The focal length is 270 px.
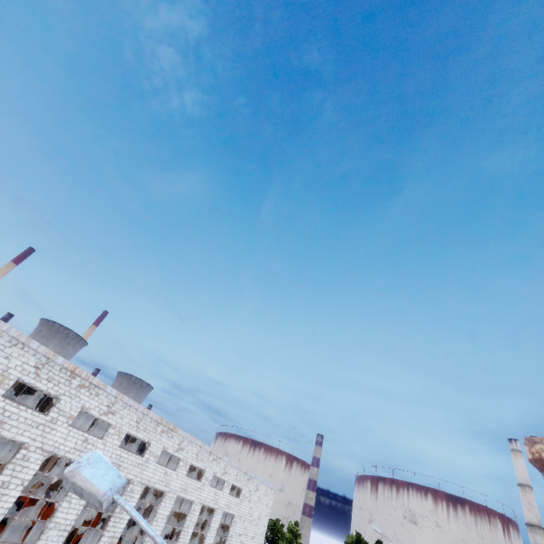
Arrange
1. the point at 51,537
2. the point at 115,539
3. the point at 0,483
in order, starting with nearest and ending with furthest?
the point at 0,483, the point at 51,537, the point at 115,539

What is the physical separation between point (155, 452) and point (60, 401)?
9936 mm

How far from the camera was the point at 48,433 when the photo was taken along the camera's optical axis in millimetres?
16562

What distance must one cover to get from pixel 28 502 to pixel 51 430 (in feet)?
60.8

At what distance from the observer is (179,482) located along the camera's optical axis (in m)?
25.2

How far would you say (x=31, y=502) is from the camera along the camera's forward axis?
26.4 m

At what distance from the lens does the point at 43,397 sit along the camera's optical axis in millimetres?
31359

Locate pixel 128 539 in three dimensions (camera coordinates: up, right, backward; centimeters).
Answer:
(-3458, -1853, -3519)

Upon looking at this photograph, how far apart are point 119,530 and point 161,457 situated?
78.0 feet

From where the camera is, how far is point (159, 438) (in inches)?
925

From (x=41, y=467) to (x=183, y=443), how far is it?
1939 cm

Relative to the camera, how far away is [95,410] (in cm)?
1900

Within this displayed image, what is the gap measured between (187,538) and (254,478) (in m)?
12.3

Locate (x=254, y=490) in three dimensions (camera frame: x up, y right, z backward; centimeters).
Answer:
(-2901, -232, -3619)

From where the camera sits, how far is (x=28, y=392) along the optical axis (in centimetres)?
3016

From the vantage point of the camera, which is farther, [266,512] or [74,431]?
[266,512]

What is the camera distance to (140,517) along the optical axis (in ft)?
11.6

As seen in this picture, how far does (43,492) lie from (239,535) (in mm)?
32911

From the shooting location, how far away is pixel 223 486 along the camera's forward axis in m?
30.8

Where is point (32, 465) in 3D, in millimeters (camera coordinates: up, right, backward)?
(-11242, -13910, -15812)

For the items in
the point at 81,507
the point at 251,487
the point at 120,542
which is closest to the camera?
the point at 81,507

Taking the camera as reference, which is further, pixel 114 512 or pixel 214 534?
pixel 214 534
